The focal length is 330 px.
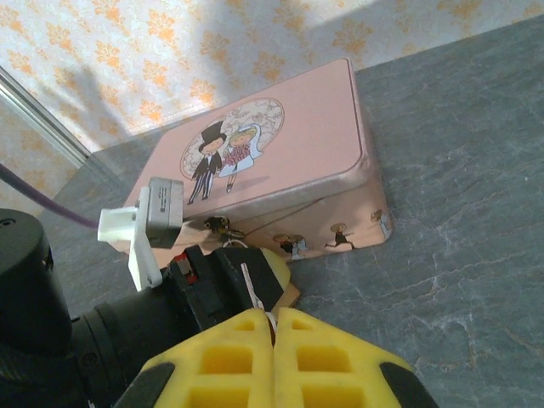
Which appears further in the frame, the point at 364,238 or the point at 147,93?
the point at 147,93

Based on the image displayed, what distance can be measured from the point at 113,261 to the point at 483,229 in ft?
1.367

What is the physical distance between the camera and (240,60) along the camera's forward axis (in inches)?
21.77

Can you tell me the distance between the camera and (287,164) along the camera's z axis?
9.91 inches

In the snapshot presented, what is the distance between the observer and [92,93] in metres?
0.695

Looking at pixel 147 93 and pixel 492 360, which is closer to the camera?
pixel 492 360

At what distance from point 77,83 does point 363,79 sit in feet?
1.918

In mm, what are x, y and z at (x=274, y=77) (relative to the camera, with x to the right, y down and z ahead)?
(-2, -209, 561)

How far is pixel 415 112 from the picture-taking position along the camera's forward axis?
36.1cm

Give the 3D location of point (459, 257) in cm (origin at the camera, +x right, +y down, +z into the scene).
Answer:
(13.0, 4.0, 23.4)

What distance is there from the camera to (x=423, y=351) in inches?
8.07

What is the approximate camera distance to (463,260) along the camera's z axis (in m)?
0.231

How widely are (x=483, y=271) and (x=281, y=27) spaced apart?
1.419 feet

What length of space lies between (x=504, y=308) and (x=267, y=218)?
0.163 metres

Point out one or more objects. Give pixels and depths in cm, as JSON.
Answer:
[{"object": "key", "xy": [250, 284], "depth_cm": 20.8}, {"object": "padlock", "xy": [223, 227], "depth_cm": 26.1}, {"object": "tin", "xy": [272, 162], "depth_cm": 26.3}]

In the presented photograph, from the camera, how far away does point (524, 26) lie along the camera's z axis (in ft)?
1.238

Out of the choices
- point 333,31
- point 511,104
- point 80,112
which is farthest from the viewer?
point 80,112

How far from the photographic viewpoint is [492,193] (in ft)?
0.837
